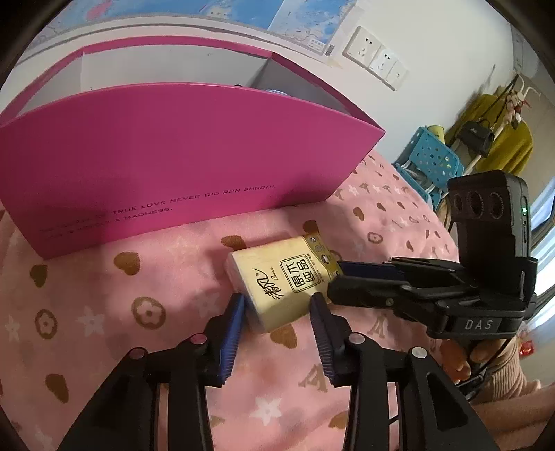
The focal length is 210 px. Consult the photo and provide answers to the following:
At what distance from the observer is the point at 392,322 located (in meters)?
0.171

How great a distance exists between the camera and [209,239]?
153 millimetres

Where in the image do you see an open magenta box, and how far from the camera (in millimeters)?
(173, 167), 99 millimeters

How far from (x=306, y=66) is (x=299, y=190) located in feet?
1.046

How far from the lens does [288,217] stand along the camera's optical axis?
0.654ft

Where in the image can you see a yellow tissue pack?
[278, 281]

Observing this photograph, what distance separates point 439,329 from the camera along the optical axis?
0.271ft

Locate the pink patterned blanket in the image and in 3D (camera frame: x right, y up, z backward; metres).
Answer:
(139,312), at (-0.083, -0.041, -0.103)

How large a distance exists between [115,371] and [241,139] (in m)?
0.125

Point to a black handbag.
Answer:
(475, 137)

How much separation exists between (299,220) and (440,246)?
31.4cm

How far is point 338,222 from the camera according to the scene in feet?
0.739

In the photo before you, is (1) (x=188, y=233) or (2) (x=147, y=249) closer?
(2) (x=147, y=249)

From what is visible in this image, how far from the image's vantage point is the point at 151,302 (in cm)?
11.0

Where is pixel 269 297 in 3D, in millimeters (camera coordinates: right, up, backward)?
(-5, -31, -118)

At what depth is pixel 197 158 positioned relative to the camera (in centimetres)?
10.3

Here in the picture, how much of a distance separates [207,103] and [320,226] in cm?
15.9

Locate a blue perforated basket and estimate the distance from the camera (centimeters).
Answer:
(434, 156), 64.1 centimeters

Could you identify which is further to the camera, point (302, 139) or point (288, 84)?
point (288, 84)

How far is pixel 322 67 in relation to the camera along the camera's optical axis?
1.042 feet

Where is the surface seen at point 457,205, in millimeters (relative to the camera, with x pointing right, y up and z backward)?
(157, 33, -136)
